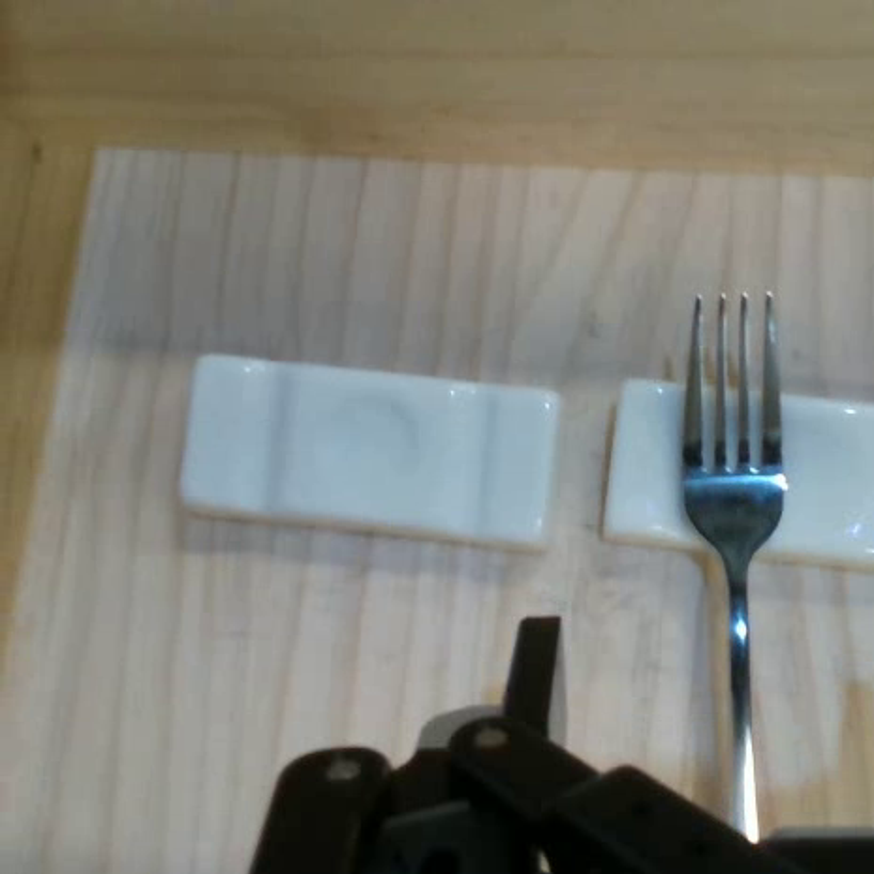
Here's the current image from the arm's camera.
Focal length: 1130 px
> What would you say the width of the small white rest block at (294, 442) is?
about 4.3 cm
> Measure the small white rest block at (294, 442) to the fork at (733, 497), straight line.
about 12.2 cm
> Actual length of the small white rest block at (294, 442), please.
about 10.2 cm
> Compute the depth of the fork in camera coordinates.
about 29.6 cm
